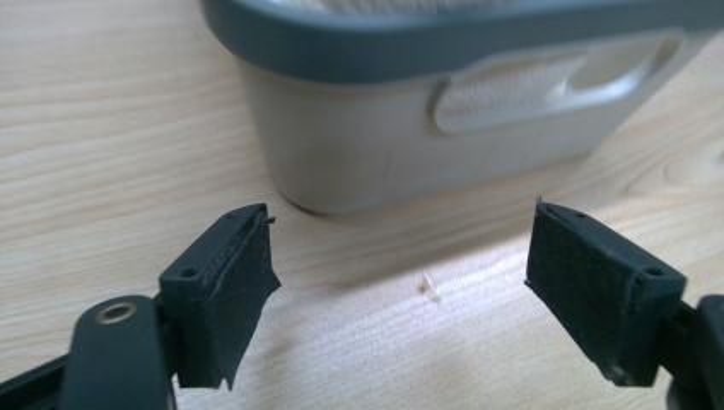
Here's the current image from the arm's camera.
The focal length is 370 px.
How far back from the lens is the grey bin @ <410, 110>?
10.6 cm

Tell me the distance from the camera to point <439, 298>.
14.3 cm

the depth at point <494, 209>?
16.8 cm

Is point <557, 105> less than 6 cm away from where the picture was taken? (yes/no)
No

What is the depth value of point <60, 292>?
13.0 cm

